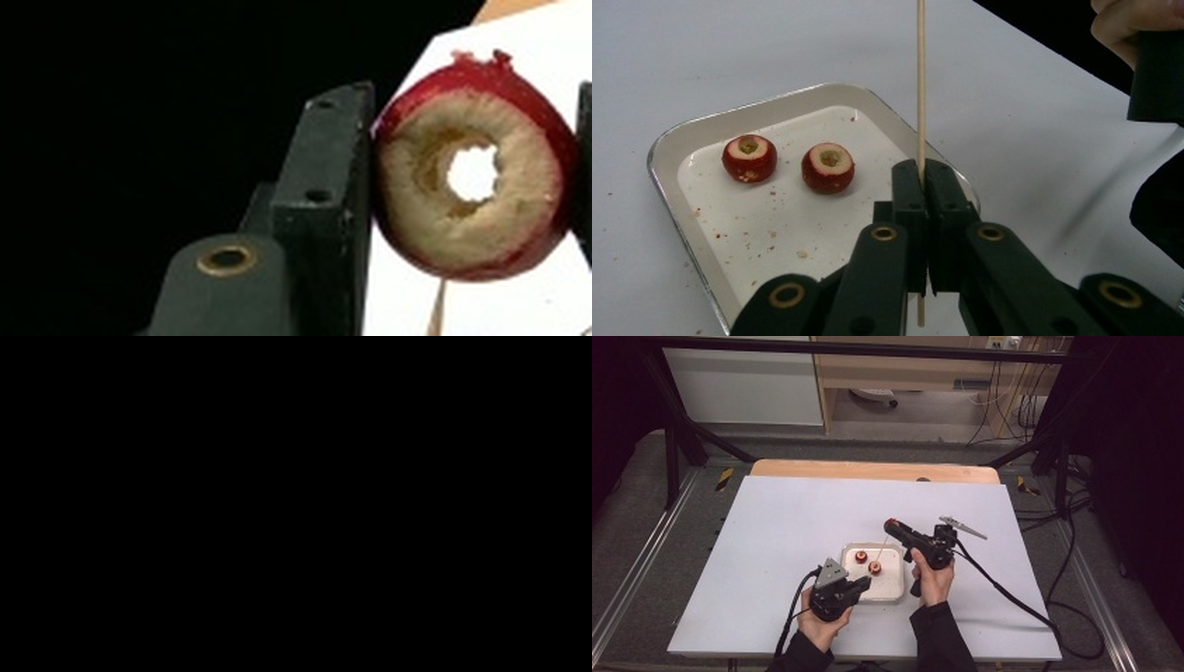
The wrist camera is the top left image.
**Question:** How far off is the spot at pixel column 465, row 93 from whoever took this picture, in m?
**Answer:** 0.084

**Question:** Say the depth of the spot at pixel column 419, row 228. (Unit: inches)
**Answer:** 3.4

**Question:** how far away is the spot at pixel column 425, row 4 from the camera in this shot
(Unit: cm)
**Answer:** 161.2

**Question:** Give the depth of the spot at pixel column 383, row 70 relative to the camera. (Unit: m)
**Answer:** 1.555

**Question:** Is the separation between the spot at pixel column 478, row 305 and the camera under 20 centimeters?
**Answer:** no

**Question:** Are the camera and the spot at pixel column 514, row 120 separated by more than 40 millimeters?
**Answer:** yes

